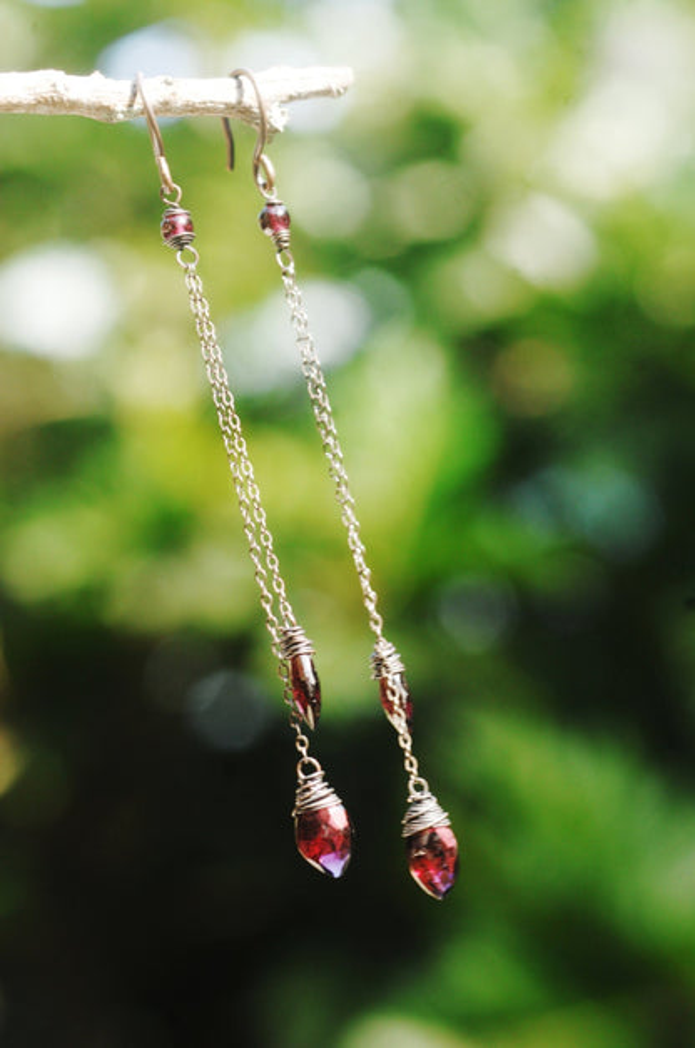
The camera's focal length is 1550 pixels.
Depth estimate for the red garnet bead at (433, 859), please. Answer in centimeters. 16.5 centimeters, roughly.
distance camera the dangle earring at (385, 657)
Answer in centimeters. It's roughly 16.8 centimeters from the lens.
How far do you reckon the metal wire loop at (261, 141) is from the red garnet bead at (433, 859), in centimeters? It's about 8.0 centimeters.
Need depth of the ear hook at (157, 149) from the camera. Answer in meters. 0.170 meters.
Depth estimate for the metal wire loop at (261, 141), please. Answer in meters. 0.171 meters, roughly.
